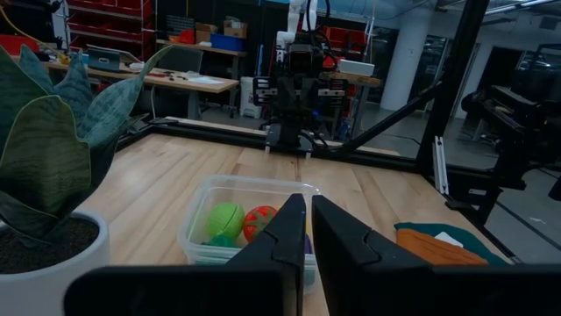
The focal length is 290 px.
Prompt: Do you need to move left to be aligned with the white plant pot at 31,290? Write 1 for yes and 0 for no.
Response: 1

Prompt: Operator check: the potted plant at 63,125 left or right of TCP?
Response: left

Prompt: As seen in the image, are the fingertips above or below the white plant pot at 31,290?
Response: above

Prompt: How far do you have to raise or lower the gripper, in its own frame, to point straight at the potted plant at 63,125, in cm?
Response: up 2.3

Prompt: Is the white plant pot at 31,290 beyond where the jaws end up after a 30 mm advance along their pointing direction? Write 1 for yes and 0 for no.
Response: 1

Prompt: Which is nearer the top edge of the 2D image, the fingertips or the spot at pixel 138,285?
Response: the fingertips

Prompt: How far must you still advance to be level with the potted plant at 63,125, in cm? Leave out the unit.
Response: 4.8

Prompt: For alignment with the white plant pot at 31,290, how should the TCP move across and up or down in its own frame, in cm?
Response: left 19.7, down 10.6

